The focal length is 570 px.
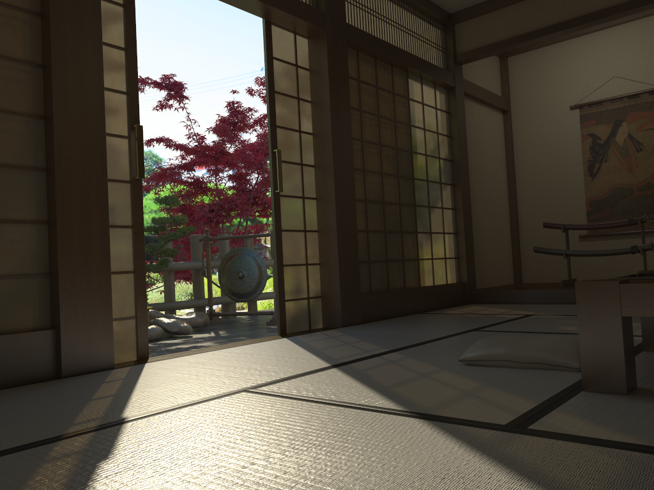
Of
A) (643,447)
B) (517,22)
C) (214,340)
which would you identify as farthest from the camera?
(517,22)

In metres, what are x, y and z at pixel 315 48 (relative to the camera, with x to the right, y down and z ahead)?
(-0.09, -1.50, 4.32)

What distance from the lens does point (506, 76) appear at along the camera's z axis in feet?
22.5

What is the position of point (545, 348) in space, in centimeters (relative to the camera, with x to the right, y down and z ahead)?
(87, 41, 226)

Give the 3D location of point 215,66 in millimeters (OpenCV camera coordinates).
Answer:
(-2114, -3386, 10743)

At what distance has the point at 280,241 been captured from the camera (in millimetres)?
3994

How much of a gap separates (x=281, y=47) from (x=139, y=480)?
3.53 m

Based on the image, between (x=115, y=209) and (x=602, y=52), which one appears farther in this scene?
(x=602, y=52)

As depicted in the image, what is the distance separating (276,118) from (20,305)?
2.17 meters

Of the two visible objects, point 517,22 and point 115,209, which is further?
point 517,22

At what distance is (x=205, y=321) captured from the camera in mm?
5551

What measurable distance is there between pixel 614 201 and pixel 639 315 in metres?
4.99

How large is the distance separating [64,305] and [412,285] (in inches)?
125

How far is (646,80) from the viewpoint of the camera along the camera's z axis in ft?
19.5

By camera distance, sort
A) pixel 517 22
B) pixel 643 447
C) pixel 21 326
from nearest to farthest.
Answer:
pixel 643 447 < pixel 21 326 < pixel 517 22

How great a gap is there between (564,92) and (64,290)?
5853mm

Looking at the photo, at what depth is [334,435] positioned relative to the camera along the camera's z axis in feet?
4.83

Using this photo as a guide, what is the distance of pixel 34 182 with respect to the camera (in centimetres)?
265

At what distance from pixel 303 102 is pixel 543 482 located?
11.8 ft

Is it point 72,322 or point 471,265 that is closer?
point 72,322

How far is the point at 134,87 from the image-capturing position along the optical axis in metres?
3.19

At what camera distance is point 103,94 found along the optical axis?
112 inches

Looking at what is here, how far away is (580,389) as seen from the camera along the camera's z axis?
1834 mm
